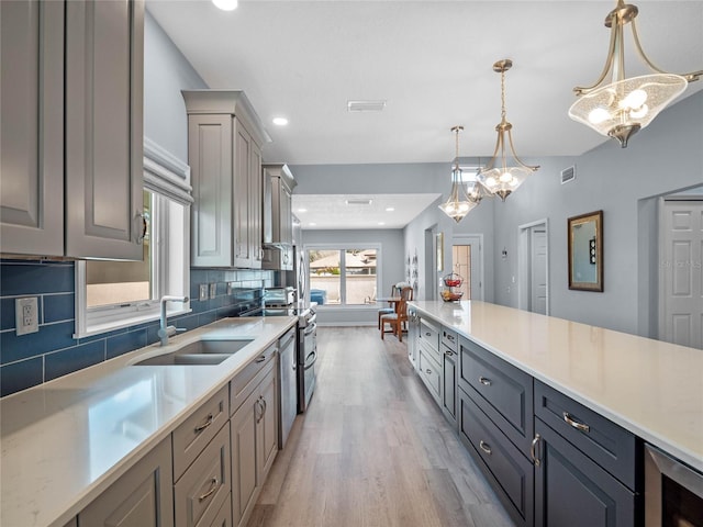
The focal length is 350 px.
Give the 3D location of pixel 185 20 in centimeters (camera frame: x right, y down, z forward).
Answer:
(-92, -135, 195)

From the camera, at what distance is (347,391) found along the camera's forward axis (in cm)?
381

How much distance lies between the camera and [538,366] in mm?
1483

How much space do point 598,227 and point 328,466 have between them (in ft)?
13.3

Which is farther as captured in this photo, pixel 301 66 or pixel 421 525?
pixel 301 66

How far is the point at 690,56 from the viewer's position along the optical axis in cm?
234

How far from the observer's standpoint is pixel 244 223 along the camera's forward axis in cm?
265

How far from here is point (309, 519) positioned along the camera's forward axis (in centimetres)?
185

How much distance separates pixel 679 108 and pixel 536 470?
348 cm

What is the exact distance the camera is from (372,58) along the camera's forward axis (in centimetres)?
229

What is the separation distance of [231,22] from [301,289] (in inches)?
168

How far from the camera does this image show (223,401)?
141 cm

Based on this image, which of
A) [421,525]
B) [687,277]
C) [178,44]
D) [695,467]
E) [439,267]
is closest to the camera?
[695,467]

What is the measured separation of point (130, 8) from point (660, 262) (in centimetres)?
460

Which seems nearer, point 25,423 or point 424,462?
point 25,423

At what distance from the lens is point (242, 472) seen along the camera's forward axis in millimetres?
1629

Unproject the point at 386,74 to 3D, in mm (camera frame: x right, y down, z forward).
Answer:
(243, -1333, 2469)

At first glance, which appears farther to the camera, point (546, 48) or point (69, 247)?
point (546, 48)

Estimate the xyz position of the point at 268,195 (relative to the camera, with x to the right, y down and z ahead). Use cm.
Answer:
(-86, -70, 365)

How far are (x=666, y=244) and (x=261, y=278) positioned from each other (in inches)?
170

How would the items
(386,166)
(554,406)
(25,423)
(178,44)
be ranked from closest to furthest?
(25,423), (554,406), (178,44), (386,166)

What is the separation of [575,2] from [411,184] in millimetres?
3088

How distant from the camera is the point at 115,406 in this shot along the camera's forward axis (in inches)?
41.8
